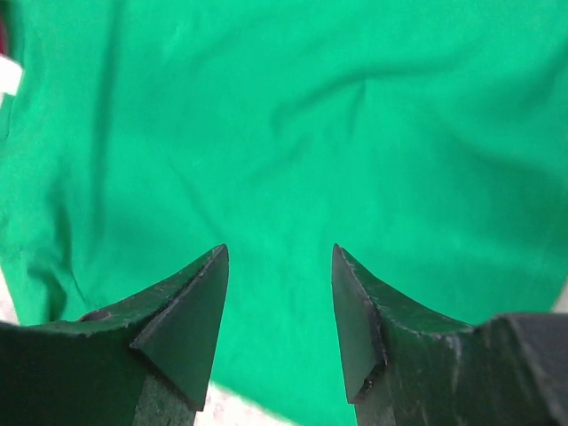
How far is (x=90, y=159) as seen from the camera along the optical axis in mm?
368

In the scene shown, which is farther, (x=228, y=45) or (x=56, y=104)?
(x=56, y=104)

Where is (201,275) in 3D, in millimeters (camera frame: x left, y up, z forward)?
(28, -20, 107)

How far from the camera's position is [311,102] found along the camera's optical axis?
0.287 metres

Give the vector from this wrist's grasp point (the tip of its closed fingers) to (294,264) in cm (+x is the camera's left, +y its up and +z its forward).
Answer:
(-0.8, -2.8, 15.4)

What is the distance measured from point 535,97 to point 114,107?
36.8 cm

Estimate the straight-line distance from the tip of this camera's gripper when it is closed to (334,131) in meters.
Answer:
0.162

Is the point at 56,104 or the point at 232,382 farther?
the point at 56,104

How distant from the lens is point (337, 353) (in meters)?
0.297

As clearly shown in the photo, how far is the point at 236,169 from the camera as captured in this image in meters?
0.314

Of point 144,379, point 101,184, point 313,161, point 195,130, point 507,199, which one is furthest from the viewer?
point 101,184

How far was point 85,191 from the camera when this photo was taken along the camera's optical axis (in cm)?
37.4

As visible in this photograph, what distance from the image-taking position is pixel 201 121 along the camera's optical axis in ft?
1.056

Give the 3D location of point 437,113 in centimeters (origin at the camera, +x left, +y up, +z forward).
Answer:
(-10.8, 7.3, 25.6)

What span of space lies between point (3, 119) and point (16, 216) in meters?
0.116

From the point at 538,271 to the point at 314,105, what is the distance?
0.206 metres

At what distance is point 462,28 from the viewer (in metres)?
0.246

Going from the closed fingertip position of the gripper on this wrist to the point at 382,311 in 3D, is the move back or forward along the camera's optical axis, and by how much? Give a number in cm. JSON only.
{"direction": "back", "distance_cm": 7.1}

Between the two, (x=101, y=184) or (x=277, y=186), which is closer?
(x=277, y=186)

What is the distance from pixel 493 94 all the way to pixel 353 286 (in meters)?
0.218

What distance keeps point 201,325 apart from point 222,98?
0.822 feet

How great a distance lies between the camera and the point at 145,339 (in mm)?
67

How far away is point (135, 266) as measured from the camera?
1.185 feet

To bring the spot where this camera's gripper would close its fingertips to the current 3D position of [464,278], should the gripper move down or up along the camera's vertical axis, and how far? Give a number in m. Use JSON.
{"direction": "down", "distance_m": 0.032}

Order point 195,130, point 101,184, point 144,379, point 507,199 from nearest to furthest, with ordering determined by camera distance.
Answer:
point 144,379 → point 507,199 → point 195,130 → point 101,184

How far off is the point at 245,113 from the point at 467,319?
0.246m

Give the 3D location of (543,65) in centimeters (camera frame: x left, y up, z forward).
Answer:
(-17.0, 9.8, 23.2)
